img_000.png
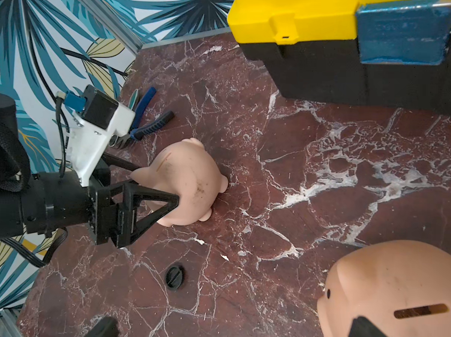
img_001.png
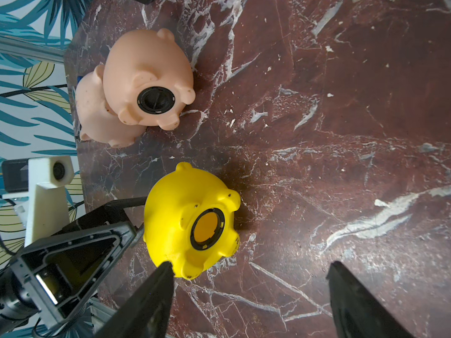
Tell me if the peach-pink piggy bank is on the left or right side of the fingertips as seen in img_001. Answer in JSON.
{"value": "left"}
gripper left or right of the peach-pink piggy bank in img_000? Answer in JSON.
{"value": "left"}
